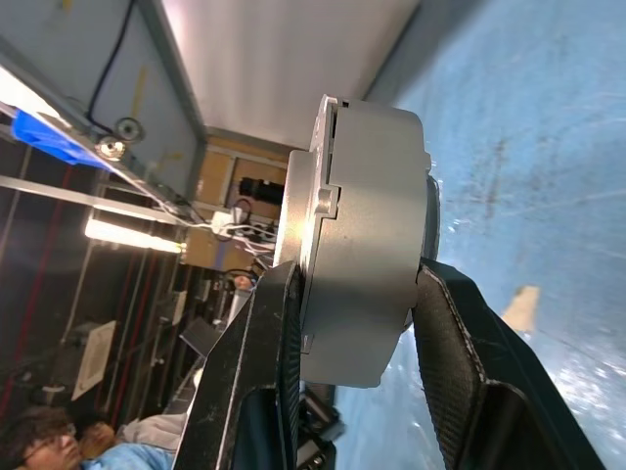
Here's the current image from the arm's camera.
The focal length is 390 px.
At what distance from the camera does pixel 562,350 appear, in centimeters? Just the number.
17.0

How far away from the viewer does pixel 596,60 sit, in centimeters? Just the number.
19.5

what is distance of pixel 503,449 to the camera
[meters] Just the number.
0.061

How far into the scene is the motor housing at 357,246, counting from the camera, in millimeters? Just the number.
90

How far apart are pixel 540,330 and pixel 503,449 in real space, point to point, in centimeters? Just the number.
14.9

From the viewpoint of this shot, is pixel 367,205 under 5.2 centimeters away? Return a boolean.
false

